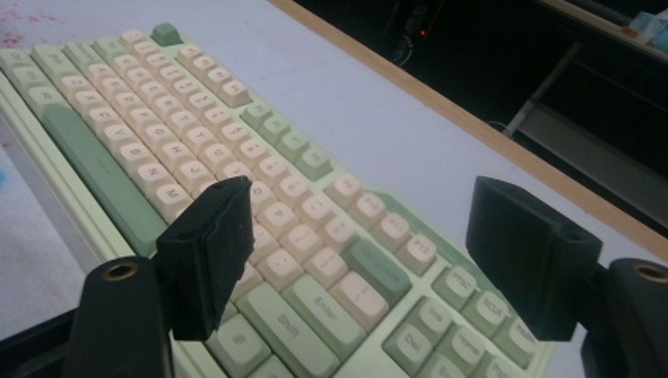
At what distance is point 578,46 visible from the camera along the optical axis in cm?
124.8

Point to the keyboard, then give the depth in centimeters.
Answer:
(156,134), 20.4 centimeters

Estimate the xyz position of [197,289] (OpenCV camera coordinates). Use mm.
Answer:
(-27, 20, 68)

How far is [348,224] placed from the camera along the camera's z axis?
0.626 feet

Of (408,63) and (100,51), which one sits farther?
(408,63)

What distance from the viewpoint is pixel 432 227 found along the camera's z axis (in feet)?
0.702

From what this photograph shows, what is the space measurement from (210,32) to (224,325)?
34.6 cm

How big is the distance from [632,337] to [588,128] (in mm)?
1614

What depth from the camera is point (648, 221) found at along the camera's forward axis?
1297mm

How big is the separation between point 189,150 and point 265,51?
0.222 meters

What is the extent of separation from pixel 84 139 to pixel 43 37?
17.5 centimetres

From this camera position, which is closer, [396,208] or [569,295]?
[569,295]

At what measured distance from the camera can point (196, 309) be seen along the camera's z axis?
0.226 feet

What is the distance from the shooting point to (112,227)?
0.165 meters

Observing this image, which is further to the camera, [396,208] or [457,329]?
[396,208]

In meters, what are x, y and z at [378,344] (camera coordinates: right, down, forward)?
(0.021, 0.072, 0.158)

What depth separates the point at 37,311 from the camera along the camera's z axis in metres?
0.151

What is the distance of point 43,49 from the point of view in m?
0.230
